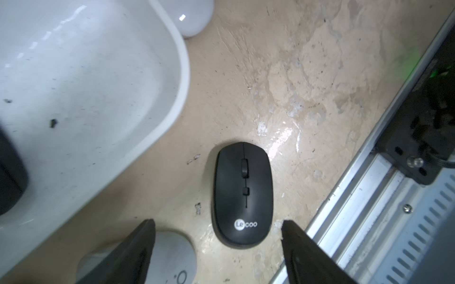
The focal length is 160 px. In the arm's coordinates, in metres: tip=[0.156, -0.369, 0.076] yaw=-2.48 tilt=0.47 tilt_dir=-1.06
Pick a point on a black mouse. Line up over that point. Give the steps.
Black mouse: pixel (244, 185)
Going straight down, the gripper lands at: (216, 200)
Offset right in the picture ≈ 0.025 m
Offset up in the picture ≈ 0.011 m
Picture right, in the arm's axes = (cos(yaw), sin(yaw)) = (cos(-2.48), sin(-2.48)) = (-0.789, -0.614)
Picture up, in the arm's axes = (-sin(yaw), cos(yaw)) = (0.614, -0.789)
Move = offset right · picture right + offset up · picture up = 0.025 · (-0.789, -0.614) + 0.011 · (0.614, -0.789) = (-0.013, -0.024) m
Goal = tip + move = (0.156, -0.369) + (-0.013, -0.024) = (0.143, -0.393) m
Distance to move = √((-0.013)² + (-0.024)²) = 0.027 m
Lined up before moving (within 0.02 m)? 0.027 ≥ 0.02, so no
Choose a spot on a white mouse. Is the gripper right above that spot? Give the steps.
White mouse: pixel (190, 14)
Going straight down, the gripper lands at: (216, 200)
Offset right in the picture ≈ -0.021 m
Offset up in the picture ≈ 0.144 m
Picture right, in the arm's axes = (cos(yaw), sin(yaw)) = (cos(-2.48), sin(-2.48)) = (-0.789, -0.614)
Picture up, in the arm's axes = (-sin(yaw), cos(yaw)) = (0.614, -0.789)
Move = offset right · picture right + offset up · picture up = -0.021 · (-0.789, -0.614) + 0.144 · (0.614, -0.789) = (0.105, -0.101) m
Goal = tip + move = (0.156, -0.369) + (0.105, -0.101) = (0.261, -0.470) m
Distance to move = √(0.105² + (-0.101)²) = 0.146 m
Lined up (within 0.02 m)? 0.146 ≥ 0.02, so no
